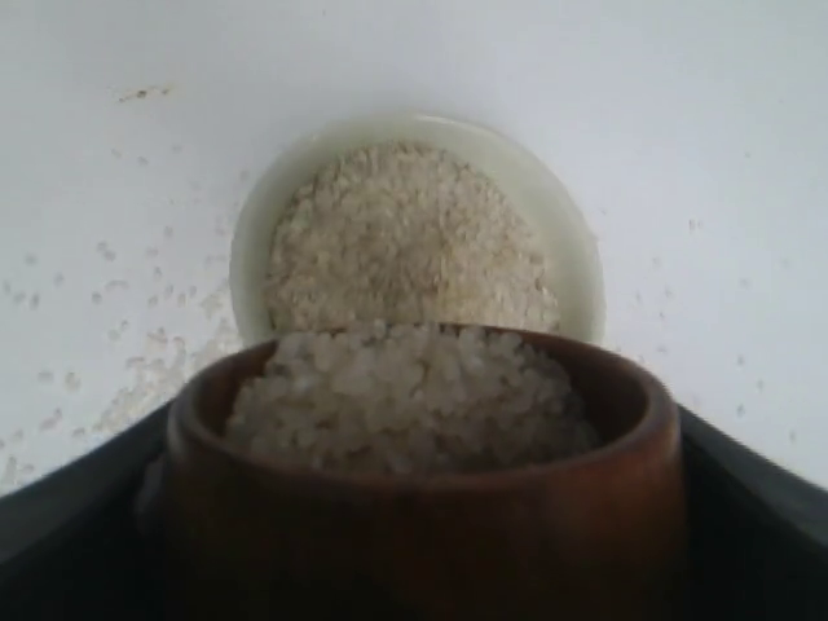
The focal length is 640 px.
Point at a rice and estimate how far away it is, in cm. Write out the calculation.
Position in the image: (397, 236)
Edge pixels: (274, 236), (534, 236)
Size in the image = 534 - 274 = 260 px
Real size ≈ 9.6 cm
Distance = focal length · real size / size in the image = 640 · 9.6 / 260 = 23.6 cm
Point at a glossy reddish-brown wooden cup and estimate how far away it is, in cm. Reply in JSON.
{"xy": [576, 537], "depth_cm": 6.9}
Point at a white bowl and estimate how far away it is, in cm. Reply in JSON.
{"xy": [536, 193], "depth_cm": 23.8}
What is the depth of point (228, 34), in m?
0.292
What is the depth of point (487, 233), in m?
0.235
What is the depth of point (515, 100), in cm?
31.0
